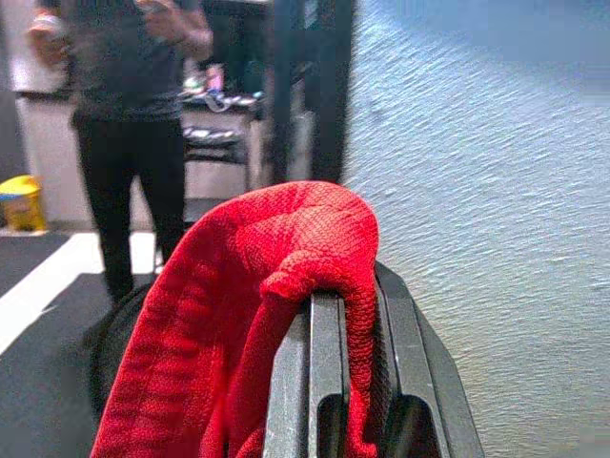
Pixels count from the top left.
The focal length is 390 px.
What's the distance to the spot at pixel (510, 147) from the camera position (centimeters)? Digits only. 24.2
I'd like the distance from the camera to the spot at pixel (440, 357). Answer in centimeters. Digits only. 7.2
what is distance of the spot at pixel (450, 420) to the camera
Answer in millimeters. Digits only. 63
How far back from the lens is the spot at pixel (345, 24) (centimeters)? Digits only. 20.1
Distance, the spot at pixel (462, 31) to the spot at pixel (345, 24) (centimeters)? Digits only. 6.8
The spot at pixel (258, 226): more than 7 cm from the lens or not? yes
